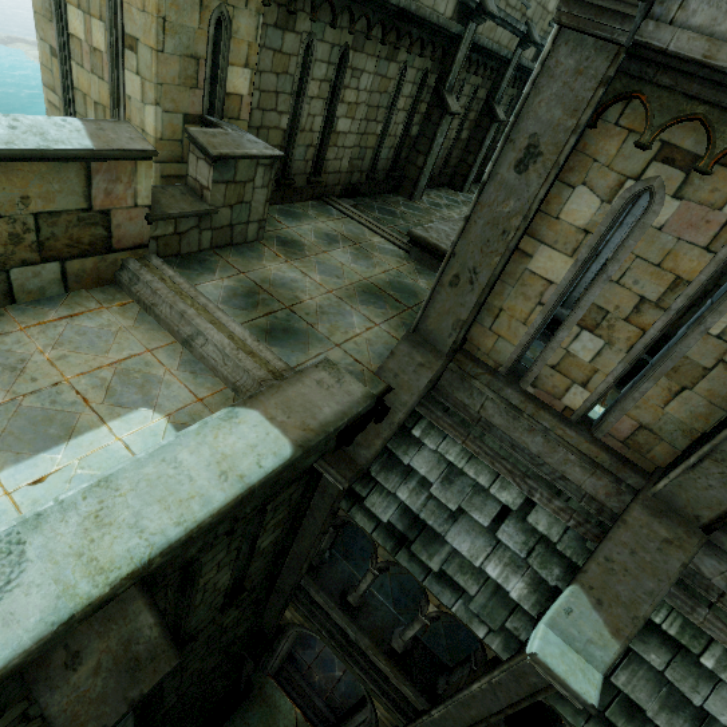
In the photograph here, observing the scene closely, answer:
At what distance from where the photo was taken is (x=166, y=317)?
533 cm

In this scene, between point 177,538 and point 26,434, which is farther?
point 26,434

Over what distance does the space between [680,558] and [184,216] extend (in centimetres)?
724

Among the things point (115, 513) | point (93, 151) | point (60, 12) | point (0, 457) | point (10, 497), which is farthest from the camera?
point (60, 12)

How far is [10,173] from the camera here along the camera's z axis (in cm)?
417

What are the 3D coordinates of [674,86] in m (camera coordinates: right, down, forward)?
(2.56, -2.29, 3.59)

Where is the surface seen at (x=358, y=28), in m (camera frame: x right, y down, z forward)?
(-0.11, -6.31, 8.03)

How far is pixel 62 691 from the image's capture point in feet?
8.46

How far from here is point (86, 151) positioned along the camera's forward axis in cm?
453

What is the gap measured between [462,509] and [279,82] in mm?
7531

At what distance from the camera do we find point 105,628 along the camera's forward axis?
2801 mm

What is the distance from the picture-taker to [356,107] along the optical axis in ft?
30.4

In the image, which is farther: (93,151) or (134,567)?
(93,151)

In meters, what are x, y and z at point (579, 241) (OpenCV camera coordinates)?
(2.21, -1.26, 4.47)

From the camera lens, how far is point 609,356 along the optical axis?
470 centimetres

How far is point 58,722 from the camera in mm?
2537

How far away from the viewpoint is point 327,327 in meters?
6.19

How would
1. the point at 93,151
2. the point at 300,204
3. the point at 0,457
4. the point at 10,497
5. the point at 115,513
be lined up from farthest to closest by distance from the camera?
1. the point at 300,204
2. the point at 93,151
3. the point at 0,457
4. the point at 10,497
5. the point at 115,513

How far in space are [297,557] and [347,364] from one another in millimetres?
3738

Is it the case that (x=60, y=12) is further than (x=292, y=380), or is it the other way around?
(x=60, y=12)

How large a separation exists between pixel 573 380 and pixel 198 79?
6.71 meters

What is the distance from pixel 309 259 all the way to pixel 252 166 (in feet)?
5.86

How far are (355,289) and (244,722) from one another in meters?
10.8
